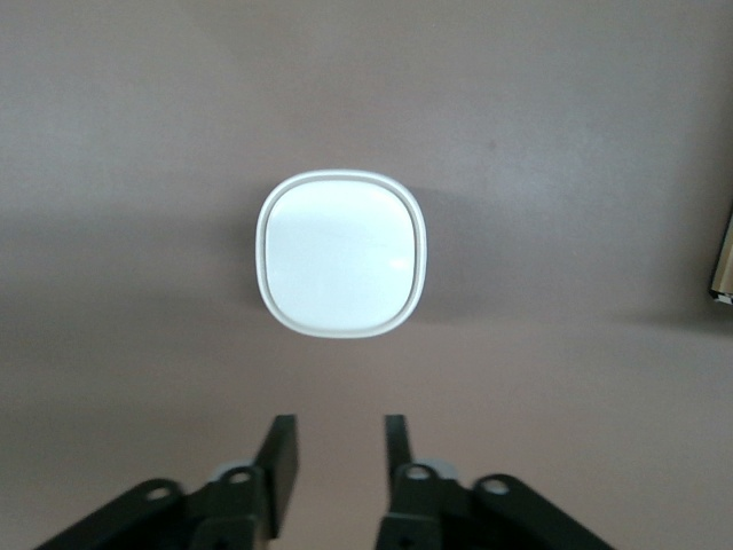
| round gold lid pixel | Round gold lid not found. |
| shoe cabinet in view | No. |
